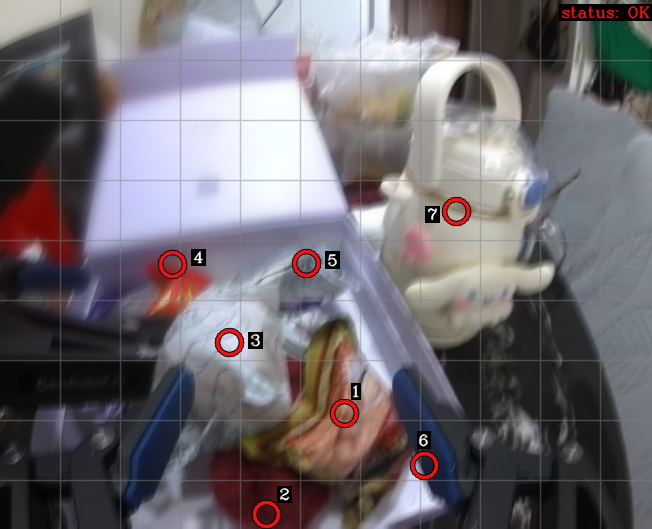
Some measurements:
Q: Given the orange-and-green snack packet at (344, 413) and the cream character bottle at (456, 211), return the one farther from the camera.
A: cream character bottle
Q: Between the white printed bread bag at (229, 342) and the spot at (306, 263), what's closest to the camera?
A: white printed bread bag at (229, 342)
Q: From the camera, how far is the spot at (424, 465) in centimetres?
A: 8.1
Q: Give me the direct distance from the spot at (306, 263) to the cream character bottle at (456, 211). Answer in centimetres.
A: 10.6
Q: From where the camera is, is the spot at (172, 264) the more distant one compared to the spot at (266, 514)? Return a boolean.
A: True
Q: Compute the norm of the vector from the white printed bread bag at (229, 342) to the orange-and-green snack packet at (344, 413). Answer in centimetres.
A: 5.5
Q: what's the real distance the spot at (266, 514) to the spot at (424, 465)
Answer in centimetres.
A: 7.8
